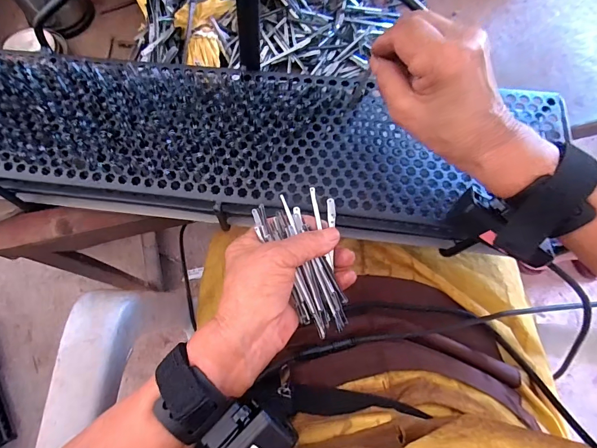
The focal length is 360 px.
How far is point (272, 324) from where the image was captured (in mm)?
234

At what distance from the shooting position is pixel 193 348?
0.720 feet

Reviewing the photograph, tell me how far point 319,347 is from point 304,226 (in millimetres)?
119

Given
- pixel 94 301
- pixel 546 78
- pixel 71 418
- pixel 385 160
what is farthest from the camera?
pixel 546 78

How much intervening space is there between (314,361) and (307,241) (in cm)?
12.9

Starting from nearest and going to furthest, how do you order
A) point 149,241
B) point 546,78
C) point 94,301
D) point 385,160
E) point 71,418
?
point 71,418, point 94,301, point 385,160, point 546,78, point 149,241

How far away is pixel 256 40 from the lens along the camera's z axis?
0.314m

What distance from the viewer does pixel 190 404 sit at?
0.651ft

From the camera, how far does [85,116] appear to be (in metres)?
0.295

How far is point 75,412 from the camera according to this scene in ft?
0.785

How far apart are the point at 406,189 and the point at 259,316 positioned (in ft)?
0.553

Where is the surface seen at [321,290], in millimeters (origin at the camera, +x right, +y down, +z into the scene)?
(16, 51, 274)

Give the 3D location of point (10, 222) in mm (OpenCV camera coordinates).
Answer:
(-309, -2, 352)

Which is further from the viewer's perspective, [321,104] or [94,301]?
[321,104]

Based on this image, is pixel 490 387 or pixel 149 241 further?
pixel 149 241

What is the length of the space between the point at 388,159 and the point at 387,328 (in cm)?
16.2

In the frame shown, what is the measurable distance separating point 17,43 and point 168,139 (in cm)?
26.5

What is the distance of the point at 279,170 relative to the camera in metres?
0.307

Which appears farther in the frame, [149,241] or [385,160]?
[149,241]

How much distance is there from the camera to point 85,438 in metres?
0.202

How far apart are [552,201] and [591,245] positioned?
3.4 cm

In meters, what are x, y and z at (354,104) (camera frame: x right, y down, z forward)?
(0.050, -0.111, 0.337)

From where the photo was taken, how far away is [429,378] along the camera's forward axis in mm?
300
